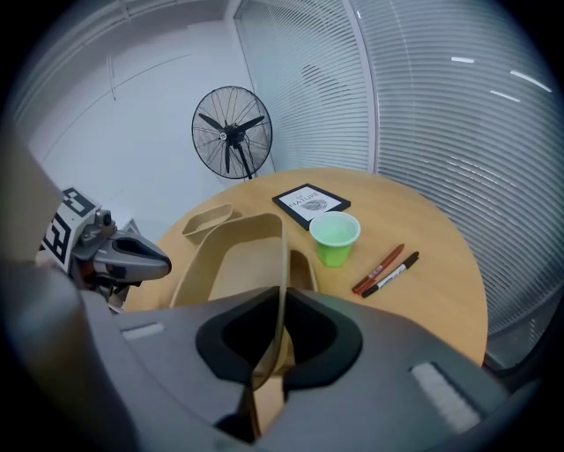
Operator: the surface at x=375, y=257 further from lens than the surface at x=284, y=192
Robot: nope
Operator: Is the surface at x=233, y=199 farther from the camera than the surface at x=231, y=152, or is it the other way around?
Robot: the surface at x=231, y=152
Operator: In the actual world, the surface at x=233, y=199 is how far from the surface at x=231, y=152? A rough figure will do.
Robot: roughly 77 cm
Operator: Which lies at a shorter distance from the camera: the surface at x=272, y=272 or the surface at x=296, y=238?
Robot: the surface at x=272, y=272
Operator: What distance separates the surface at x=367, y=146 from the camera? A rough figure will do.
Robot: roughly 50 cm
